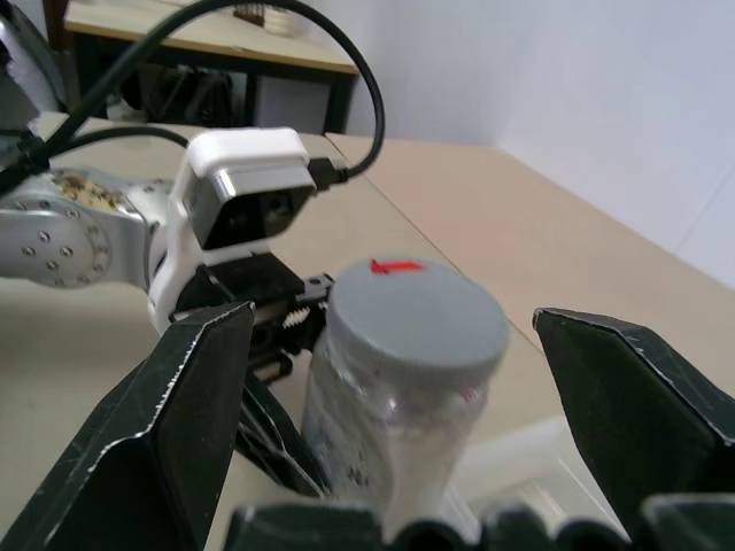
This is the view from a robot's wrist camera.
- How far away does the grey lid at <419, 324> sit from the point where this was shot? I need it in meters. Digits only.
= 0.119
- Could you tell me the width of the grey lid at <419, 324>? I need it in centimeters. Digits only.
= 4.8
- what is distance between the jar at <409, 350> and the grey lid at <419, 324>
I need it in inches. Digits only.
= 0.4
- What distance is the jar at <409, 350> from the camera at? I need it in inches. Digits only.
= 4.4
